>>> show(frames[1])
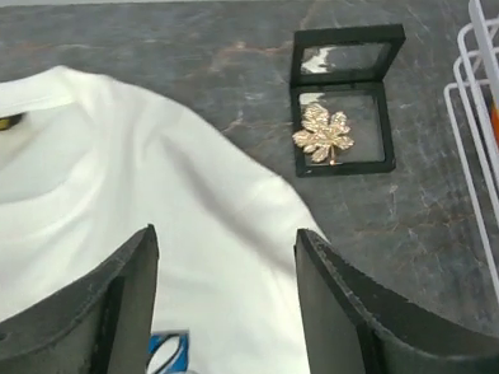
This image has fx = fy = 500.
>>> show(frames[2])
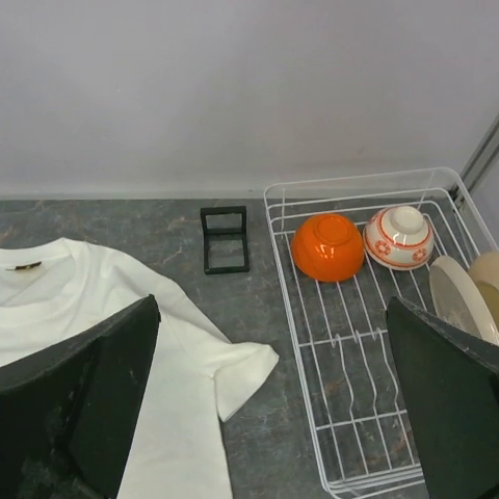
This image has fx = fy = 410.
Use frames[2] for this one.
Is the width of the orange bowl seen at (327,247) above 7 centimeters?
yes
